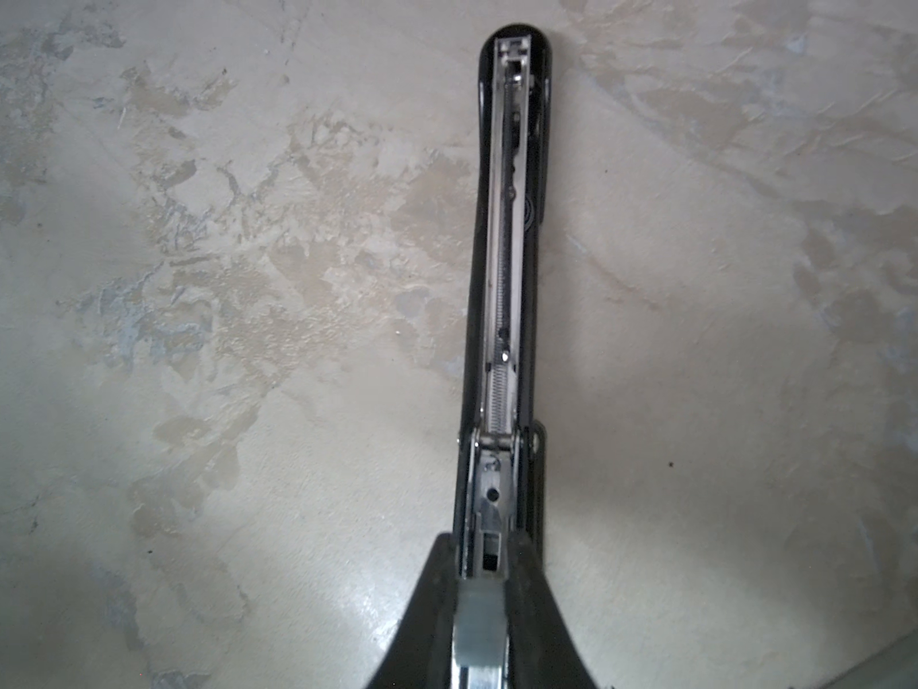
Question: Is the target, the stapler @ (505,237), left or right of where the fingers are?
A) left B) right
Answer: B

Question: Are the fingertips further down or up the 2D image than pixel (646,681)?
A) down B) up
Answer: B

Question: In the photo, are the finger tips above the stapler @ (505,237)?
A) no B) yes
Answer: A

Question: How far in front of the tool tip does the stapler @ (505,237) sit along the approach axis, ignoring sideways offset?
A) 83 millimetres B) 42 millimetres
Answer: A

